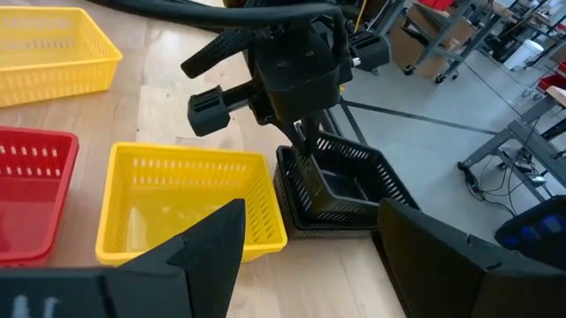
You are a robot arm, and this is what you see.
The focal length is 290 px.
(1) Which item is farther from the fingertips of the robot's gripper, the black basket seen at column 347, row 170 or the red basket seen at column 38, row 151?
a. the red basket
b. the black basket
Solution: b
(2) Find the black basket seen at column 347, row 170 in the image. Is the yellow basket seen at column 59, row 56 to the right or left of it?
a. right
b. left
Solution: b
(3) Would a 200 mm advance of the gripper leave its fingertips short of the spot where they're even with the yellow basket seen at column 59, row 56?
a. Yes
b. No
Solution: a
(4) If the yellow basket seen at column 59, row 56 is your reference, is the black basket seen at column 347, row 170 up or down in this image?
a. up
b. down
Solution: b
